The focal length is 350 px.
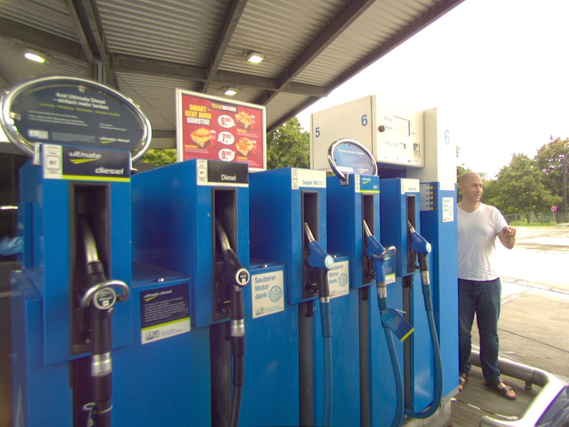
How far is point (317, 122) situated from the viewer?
223cm

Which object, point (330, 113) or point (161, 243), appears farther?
point (161, 243)

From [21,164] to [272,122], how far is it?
142 centimetres

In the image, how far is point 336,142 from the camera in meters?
1.76

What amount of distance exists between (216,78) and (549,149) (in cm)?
6039

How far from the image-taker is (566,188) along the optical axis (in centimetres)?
4779

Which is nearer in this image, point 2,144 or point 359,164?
point 359,164

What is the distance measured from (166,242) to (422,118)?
1.81 metres

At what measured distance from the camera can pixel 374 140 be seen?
1.98 meters

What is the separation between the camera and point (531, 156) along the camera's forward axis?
52043 mm

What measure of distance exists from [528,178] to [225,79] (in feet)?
184

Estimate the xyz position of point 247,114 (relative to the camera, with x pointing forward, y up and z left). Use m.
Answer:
(1.52, 0.41, 0.16)

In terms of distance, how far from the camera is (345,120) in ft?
6.60

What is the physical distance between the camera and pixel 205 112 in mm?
1376

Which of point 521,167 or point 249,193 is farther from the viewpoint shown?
point 521,167

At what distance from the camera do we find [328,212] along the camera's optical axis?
69.4 inches

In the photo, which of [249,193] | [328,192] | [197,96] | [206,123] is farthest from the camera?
[328,192]

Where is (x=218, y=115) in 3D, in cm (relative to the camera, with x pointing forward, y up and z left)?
(157, 42, 29)

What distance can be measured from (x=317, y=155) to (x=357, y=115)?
1.74 feet

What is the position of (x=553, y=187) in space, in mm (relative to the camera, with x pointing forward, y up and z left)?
(47857, 3472, -37211)

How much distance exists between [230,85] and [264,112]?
182mm

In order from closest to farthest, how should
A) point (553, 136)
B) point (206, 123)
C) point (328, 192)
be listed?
point (206, 123), point (328, 192), point (553, 136)

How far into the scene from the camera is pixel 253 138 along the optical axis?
1688mm
